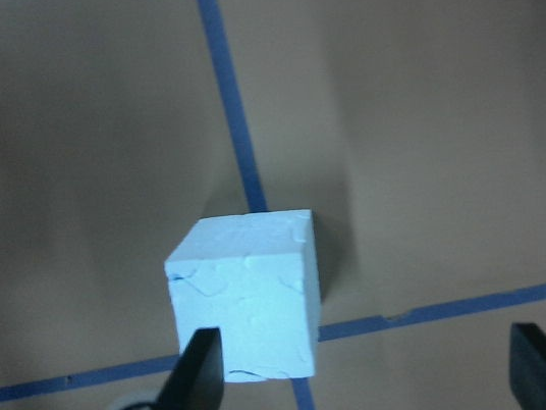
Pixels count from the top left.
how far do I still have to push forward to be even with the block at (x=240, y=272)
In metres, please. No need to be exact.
Approximately 0.04 metres.
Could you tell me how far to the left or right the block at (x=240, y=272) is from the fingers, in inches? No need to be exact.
My estimate is 2 inches to the left.
